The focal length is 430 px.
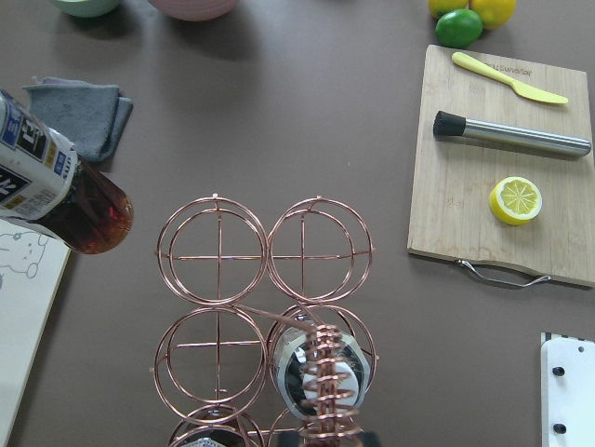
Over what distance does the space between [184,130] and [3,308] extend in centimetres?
31.1

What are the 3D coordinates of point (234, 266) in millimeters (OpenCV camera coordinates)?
(-78, 50, 531)

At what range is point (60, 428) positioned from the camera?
0.46 metres

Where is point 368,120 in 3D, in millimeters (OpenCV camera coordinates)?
(100, -149, 614)

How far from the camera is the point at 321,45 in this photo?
66.1 centimetres

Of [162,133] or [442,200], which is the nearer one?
[442,200]

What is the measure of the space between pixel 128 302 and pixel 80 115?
271mm

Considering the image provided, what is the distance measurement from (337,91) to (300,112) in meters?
0.06

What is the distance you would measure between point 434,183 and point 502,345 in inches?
8.41

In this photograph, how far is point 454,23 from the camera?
63.3 cm

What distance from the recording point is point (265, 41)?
2.164 ft

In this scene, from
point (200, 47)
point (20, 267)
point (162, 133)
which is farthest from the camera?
point (200, 47)

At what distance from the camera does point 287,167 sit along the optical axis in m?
0.58

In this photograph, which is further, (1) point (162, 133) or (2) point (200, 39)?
(2) point (200, 39)

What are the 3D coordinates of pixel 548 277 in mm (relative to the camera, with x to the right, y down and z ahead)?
(306, 62, 528)

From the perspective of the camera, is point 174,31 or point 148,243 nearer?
point 148,243

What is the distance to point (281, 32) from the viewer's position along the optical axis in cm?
66.7

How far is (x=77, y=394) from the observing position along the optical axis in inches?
18.66

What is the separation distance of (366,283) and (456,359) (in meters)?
0.13

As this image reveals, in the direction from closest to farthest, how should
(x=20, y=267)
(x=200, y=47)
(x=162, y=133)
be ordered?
(x=20, y=267) → (x=162, y=133) → (x=200, y=47)

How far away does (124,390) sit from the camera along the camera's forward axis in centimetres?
47.7

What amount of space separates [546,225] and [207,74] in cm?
50.8

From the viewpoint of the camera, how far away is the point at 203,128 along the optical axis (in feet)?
1.97
